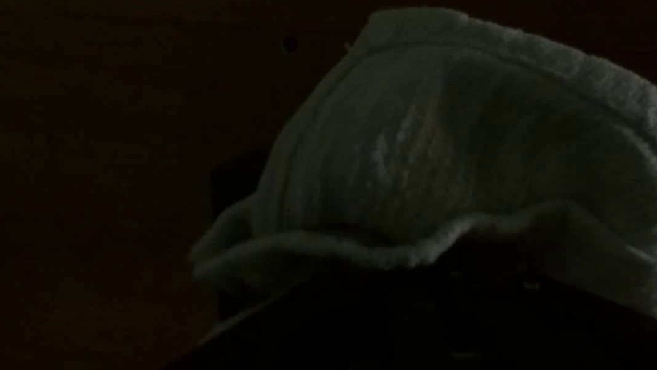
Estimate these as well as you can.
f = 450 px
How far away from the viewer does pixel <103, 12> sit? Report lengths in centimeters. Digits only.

26.8

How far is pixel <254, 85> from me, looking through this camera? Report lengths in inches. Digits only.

10.6

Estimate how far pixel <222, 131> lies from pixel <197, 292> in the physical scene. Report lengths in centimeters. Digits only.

10.8

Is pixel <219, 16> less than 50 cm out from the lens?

Yes

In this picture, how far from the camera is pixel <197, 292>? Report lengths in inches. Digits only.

11.7

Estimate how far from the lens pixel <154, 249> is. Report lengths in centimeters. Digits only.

29.4

